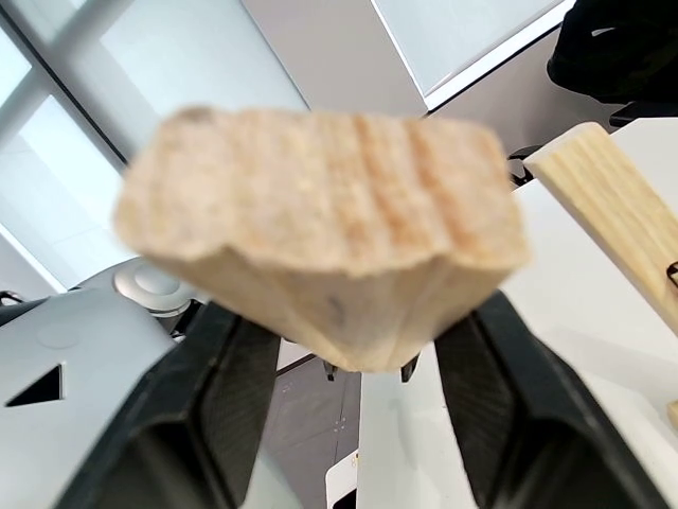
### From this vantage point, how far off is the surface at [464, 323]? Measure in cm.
6.8 centimetres

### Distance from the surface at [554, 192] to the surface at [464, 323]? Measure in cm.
16.6 centimetres

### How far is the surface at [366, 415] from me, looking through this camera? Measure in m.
0.420 metres

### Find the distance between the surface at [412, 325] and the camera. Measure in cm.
7.0 centimetres

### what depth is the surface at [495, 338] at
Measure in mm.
62 millimetres

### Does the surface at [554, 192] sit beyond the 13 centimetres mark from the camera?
yes

